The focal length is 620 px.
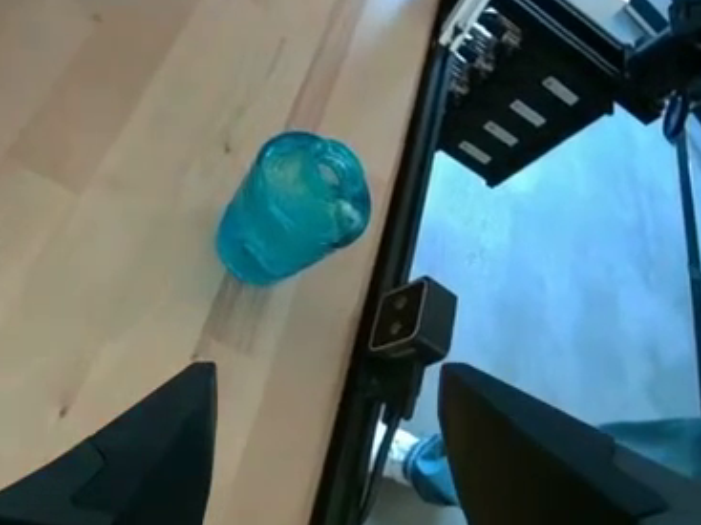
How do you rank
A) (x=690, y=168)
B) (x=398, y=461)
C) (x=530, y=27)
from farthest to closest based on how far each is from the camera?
(x=690, y=168) → (x=398, y=461) → (x=530, y=27)

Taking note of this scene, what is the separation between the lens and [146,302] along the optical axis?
331 mm

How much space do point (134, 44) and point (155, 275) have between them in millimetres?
165

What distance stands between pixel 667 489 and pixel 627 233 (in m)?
2.33

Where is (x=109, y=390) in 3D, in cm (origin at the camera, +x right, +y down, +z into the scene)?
(-12.3, 6.6, 30.2)

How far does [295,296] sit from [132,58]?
0.620 ft

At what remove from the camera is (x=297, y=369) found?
371mm

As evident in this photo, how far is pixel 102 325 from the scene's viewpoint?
0.31 metres

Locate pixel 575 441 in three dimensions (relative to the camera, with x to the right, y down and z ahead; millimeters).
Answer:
(27, 22, 78)

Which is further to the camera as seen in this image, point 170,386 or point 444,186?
point 444,186

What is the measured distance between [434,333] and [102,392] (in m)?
0.19

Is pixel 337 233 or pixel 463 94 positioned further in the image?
pixel 463 94

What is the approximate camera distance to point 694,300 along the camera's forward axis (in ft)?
7.54

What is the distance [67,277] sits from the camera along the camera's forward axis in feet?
1.02

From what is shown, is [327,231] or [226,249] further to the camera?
[226,249]

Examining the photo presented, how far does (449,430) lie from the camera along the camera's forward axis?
0.10 m

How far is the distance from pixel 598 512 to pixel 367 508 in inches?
12.10

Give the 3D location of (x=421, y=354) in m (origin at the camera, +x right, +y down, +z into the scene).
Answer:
(0.039, 0.053, 0.363)

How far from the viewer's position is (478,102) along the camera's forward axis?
754 mm

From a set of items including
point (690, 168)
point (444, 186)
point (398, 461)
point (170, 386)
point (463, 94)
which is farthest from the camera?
point (690, 168)

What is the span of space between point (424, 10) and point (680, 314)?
1.97 meters

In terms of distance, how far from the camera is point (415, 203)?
0.48 m

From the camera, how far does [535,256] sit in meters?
1.89
